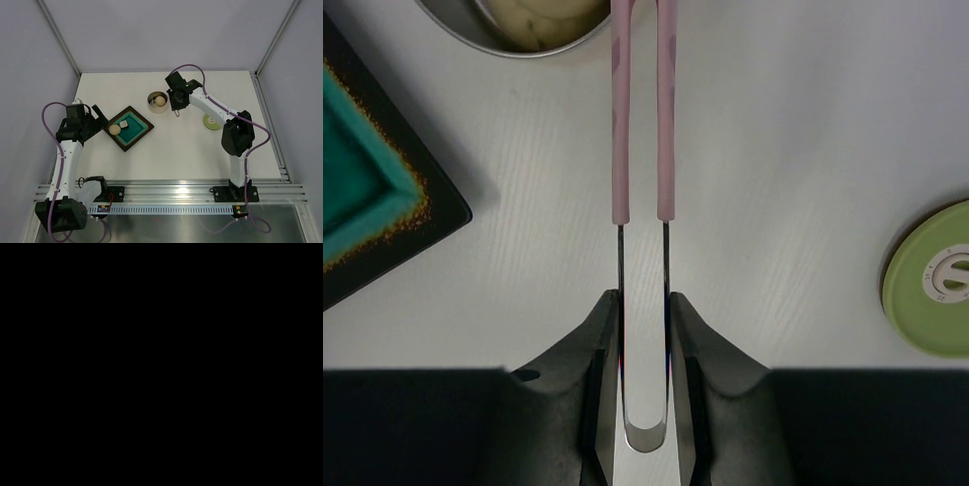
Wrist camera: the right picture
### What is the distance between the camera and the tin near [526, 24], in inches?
7.7 in

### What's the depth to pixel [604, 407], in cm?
6.4 cm

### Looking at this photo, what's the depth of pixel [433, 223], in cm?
24.8 cm

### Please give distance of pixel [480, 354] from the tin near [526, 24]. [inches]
9.2 in

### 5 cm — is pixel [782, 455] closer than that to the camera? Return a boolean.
true

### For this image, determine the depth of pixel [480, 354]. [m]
0.306 m

